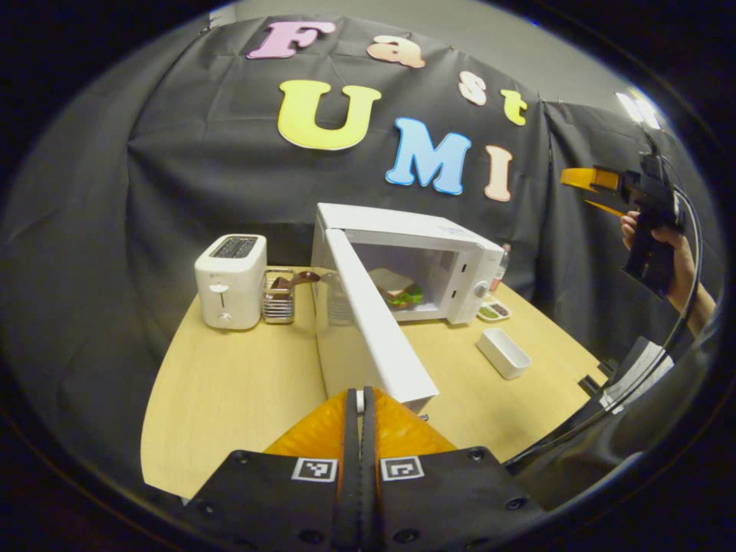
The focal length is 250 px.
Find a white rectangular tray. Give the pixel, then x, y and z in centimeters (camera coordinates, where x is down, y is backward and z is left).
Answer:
(503, 353), at (20.6, -49.5, -32.5)

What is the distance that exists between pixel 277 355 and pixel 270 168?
0.62 meters

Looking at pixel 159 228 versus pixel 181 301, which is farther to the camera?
pixel 181 301

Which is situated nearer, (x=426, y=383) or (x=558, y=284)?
(x=426, y=383)

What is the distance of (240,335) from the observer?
0.47 meters

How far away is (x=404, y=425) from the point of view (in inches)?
3.60

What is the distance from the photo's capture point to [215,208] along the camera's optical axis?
0.64 meters

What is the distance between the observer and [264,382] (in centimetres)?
37.2

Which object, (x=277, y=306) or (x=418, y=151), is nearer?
(x=277, y=306)

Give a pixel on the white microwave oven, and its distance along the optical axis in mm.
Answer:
(436, 257), 686 mm

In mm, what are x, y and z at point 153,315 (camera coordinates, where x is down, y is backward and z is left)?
(176, -689, 856)

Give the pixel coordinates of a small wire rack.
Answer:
[278,301]

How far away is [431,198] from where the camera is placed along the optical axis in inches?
37.28

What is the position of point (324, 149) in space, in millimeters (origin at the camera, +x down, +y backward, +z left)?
(-474, -696, 136)

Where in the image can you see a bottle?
[503,264]

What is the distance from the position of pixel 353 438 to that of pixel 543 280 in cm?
145.1

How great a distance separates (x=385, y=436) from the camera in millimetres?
84

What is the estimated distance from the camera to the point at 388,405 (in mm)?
111

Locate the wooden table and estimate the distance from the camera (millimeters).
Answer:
[225, 391], 325 millimeters

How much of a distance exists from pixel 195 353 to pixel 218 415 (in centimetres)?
16.8

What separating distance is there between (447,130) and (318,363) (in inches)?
41.30

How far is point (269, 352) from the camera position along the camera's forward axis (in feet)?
1.48

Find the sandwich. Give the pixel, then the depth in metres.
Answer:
(395, 287), 0.671 metres
